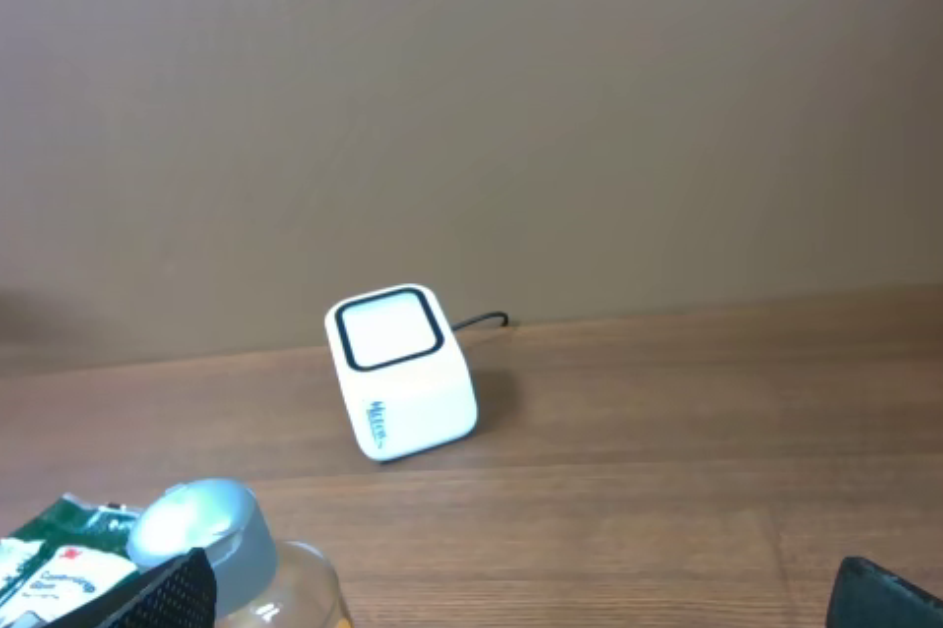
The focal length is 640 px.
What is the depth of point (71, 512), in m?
0.443
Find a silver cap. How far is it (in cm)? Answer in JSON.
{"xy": [205, 514], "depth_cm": 15.9}
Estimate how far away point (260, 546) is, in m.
0.168
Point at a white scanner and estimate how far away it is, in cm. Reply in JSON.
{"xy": [402, 373], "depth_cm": 45.1}
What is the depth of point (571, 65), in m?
0.521
